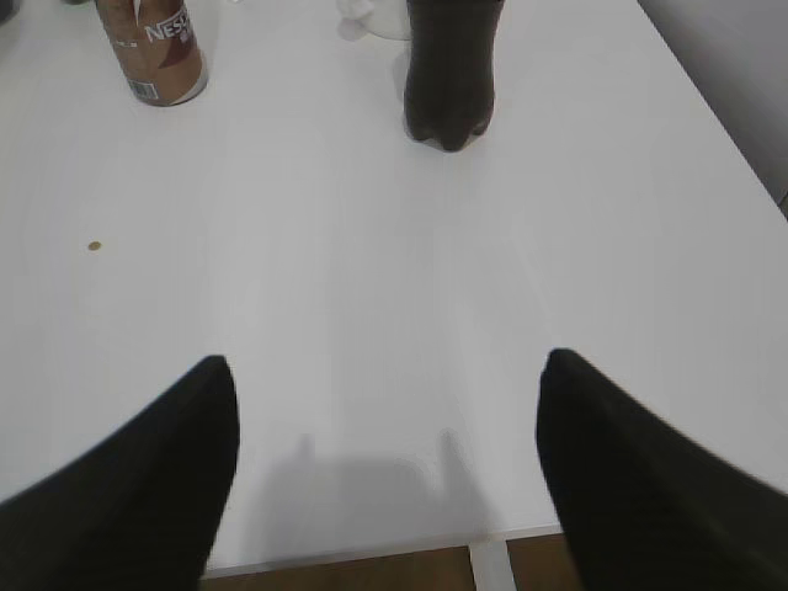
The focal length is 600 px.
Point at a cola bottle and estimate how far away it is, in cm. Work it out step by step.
Position in the image: (450, 89)
Opposite edges: (409, 73), (492, 76)
Size in pixels = sqrt((492 - 409)^2 + (76 - 73)^2) = 83 px
True size ≈ 5.2 cm
Distance from the camera = focal length * true size / size in pixels = 600 * 5.2 / 83 = 37.6 cm
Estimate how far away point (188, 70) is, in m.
0.43
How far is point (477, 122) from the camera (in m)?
0.39
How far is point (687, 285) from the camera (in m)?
0.34
